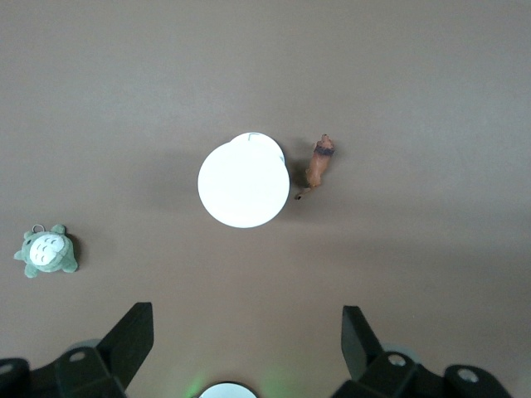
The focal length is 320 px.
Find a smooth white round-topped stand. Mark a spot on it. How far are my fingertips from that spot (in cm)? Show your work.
Where the fingertips would meet: at (247, 324), depth ≈ 16.4 cm
Smooth white round-topped stand: at (244, 178), depth ≈ 40.3 cm
Forward = object depth - fingertip depth = 40.3 - 16.4 = 23.9 cm
Right of the fingertips ≈ -1.9 cm
Down from the fingertips ≈ -9.2 cm
Distance = √(forward² + right² + down²) = √(23.9² + (-1.9)² + (-9.2)²) = 25.7 cm
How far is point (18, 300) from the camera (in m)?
0.684
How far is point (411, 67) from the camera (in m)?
0.589
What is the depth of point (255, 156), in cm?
40.3
